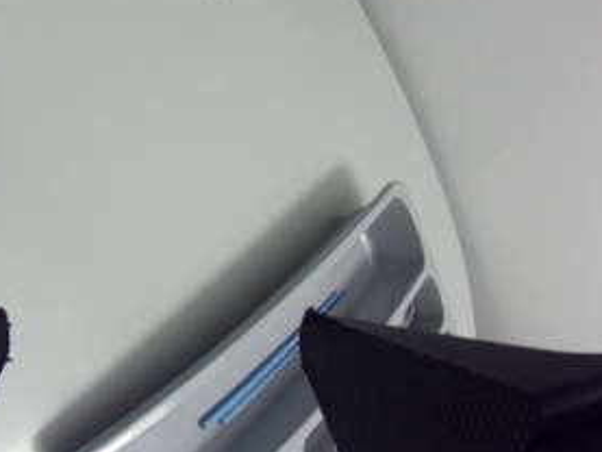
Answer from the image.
From the camera's viewpoint, the closer of point column 207, row 314 and point column 409, row 9 is point column 207, row 314.
Comparing how far point column 18, row 274 and point column 105, row 224 are from the camera, the farther is point column 105, row 224.
Straight-line distance, point column 77, row 342 to point column 18, row 274: 5.2cm.
In the comparison between point column 353, row 418 and point column 424, row 170, the closer to the camera is point column 353, row 418.
As the crow flies, point column 409, row 9 to point column 424, row 170 is 20.7cm.
The actual distance between point column 207, row 314 and point column 105, row 224 is close to 9.5cm.
Judging by eye, point column 77, row 342 is 25.6cm from the camera.
